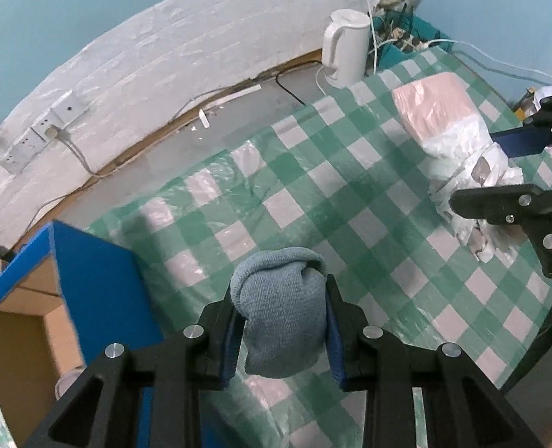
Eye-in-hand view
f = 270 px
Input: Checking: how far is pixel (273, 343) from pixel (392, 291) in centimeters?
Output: 19.9 cm
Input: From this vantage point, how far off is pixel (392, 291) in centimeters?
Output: 24.1 cm
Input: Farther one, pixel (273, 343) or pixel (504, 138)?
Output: pixel (504, 138)
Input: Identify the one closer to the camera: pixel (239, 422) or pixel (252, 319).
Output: pixel (252, 319)
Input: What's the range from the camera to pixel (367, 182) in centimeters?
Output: 28.4 cm
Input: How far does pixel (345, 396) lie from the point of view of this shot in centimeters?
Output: 20.3 cm
